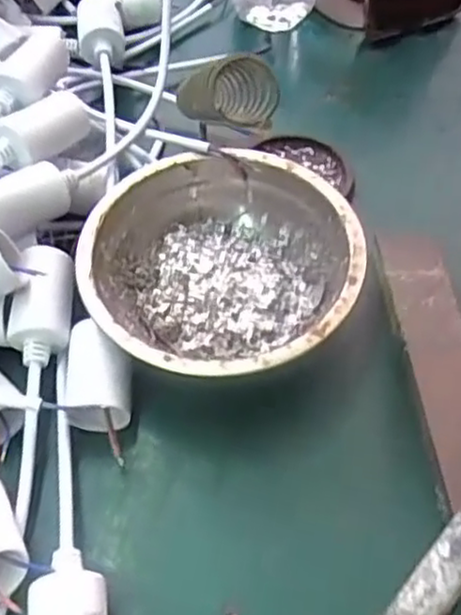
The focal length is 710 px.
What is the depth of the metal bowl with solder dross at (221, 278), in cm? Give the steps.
Edge pixels: (75, 263), (367, 263)
Actual span ≈ 13.9 cm
Apparent span = 367 - 75 = 292 px
Depth = focal length × actual span / apparent span = 710 × 13.9 / 292 = 33.8 cm
